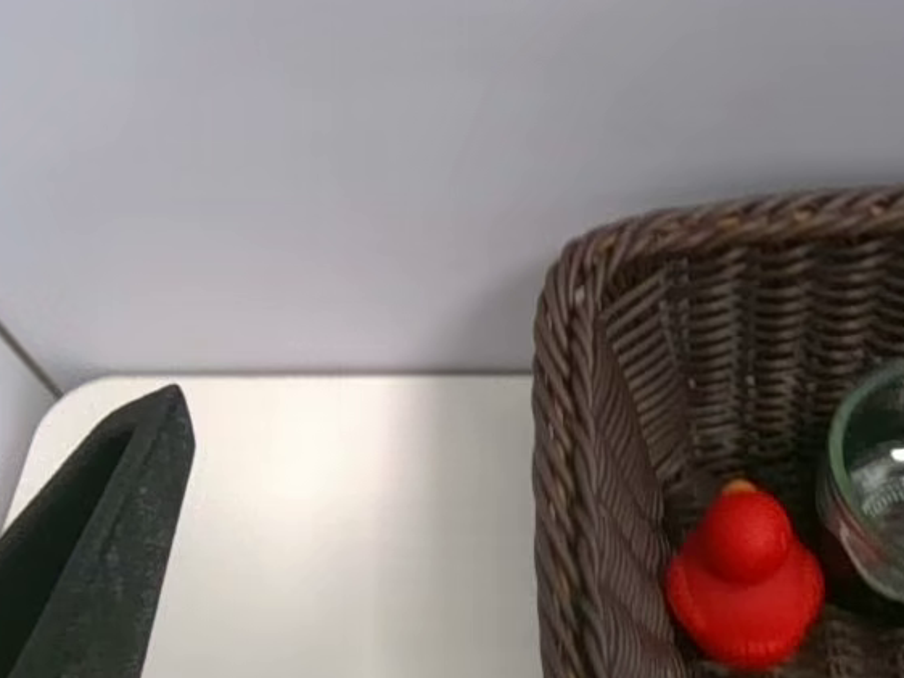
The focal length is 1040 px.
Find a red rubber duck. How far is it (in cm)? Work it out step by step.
Position in the image: (743, 583)
Endpoints: (702, 649), (790, 526)
Apparent size = sqrt((790 - 702)**2 + (649 - 526)**2) = 151 px
Physical size ~ 4.4 cm
Distance from the camera = focal length * physical size / apparent size = 1040 * 4.4 / 151 = 30.3 cm
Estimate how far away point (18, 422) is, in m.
0.414
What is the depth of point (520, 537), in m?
0.370
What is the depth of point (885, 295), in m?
0.311
